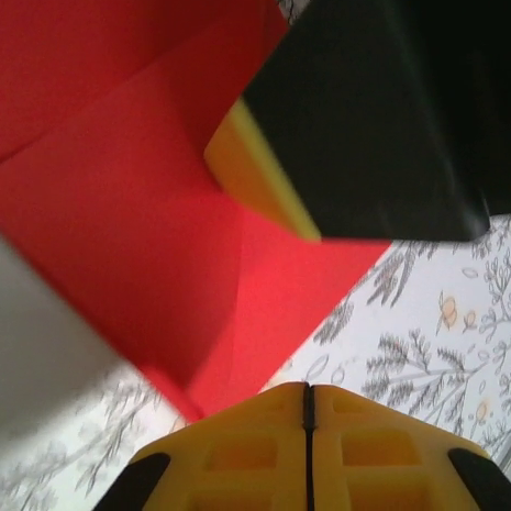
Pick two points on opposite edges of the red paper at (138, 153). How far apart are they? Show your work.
True span ≈ 9.8 cm
Endpoints: (30, 261), (279, 13)
Span in the image = √((279 − 30)² + (261 − 13)²) = 351 px
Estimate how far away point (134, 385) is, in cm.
11.4
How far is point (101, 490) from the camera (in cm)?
11.1
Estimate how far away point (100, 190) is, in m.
0.104
